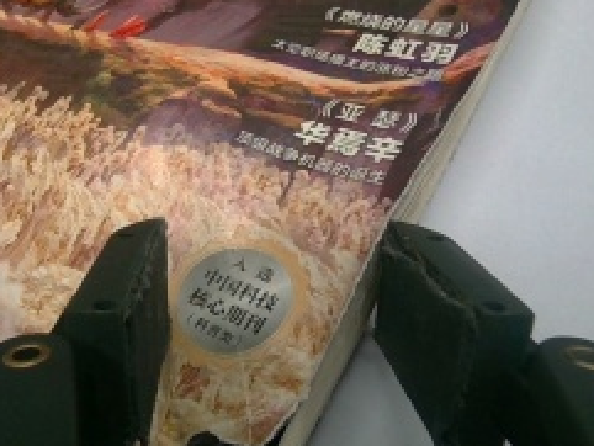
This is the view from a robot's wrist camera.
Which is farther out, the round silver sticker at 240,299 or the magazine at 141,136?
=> the magazine
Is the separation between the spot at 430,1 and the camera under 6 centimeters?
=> no
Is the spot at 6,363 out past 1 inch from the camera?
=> yes
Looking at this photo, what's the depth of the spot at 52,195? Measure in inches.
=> 4.2 inches
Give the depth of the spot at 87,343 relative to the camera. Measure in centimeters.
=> 6.6 centimeters
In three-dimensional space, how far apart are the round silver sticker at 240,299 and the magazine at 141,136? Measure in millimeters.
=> 49 millimeters
